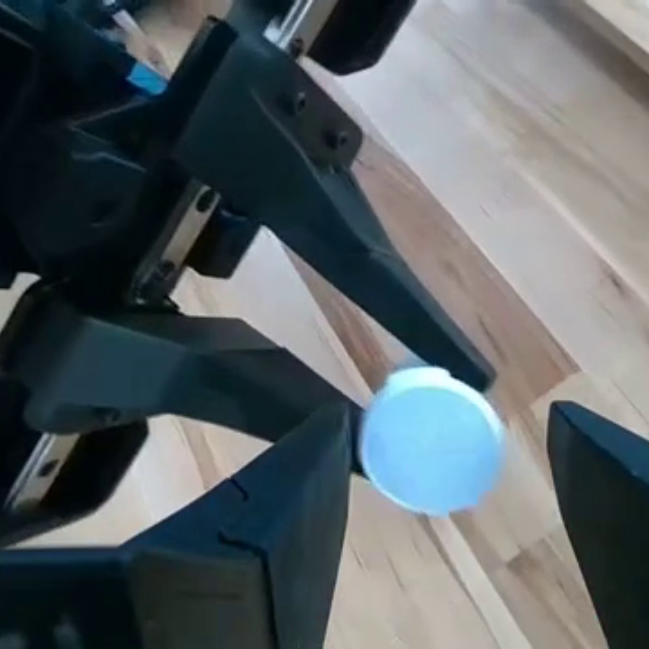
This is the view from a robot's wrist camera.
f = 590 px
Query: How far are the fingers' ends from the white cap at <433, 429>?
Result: 0.5 centimeters.
